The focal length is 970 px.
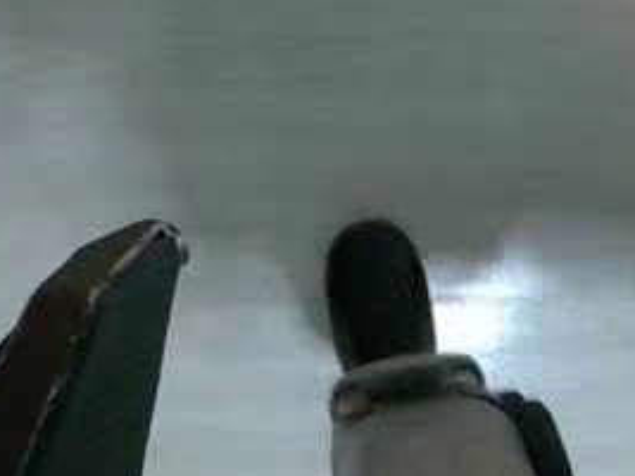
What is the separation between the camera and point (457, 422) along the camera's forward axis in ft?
0.899

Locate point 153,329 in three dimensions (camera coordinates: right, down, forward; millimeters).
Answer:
(-17, 9, 105)

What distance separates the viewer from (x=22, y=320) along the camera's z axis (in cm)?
8.7

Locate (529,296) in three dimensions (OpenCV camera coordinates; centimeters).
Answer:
(13.5, 3.6, 61.7)

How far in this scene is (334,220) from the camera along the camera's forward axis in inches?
24.01

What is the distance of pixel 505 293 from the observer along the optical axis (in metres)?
0.617

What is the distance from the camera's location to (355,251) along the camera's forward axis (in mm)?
602

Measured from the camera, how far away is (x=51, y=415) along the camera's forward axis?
0.078 metres

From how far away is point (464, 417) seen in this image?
27.8 centimetres

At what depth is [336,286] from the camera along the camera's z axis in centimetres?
60.1

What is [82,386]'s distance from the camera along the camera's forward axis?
0.271 feet
